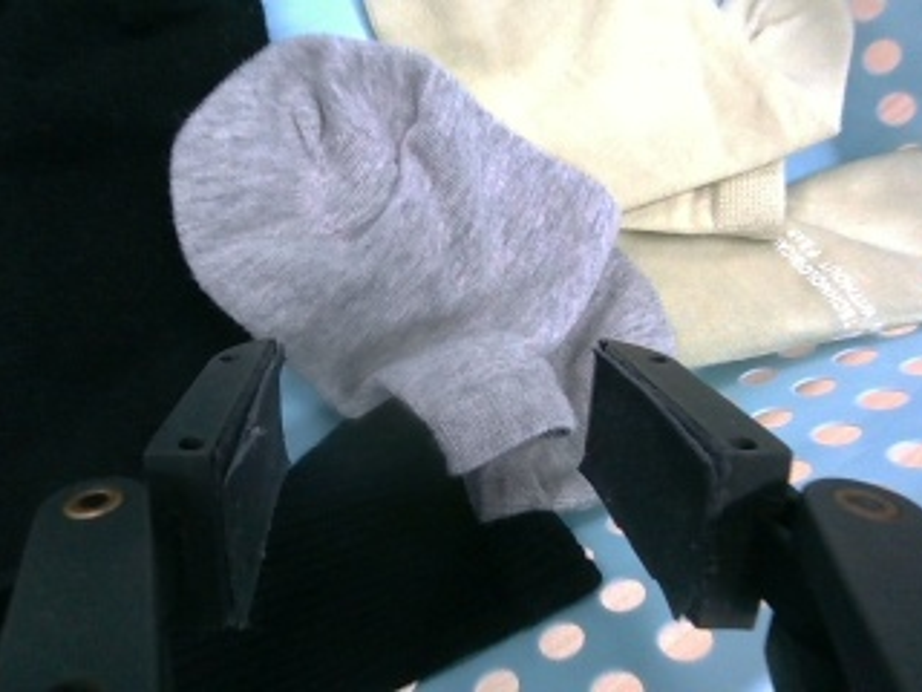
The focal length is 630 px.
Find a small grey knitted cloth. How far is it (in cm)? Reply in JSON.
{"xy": [399, 240], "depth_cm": 13.6}
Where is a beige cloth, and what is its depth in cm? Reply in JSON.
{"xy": [834, 281], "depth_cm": 15.3}
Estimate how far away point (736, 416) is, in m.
0.077
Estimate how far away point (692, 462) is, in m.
0.073
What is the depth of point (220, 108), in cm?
12.2
